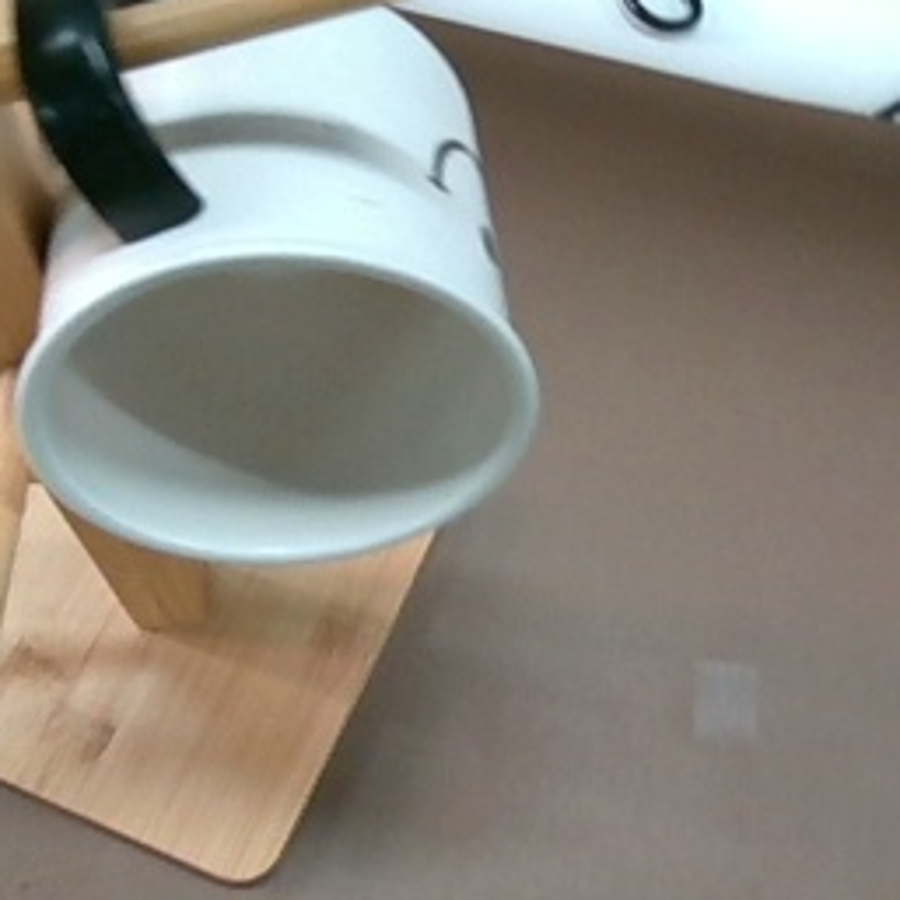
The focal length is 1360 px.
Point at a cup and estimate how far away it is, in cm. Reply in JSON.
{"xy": [274, 369], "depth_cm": 28.5}
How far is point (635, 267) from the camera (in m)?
0.573
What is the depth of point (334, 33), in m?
0.260
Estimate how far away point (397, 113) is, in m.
0.256
